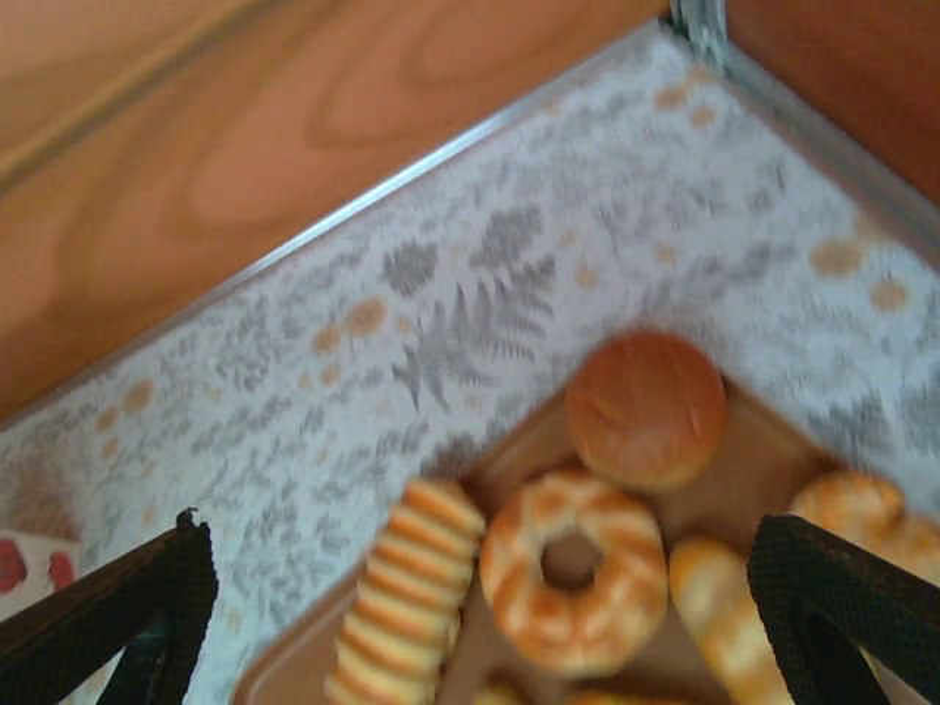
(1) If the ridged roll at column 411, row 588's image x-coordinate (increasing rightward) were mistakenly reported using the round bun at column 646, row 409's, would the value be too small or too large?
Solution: too large
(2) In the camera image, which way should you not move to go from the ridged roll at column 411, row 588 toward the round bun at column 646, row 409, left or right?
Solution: left
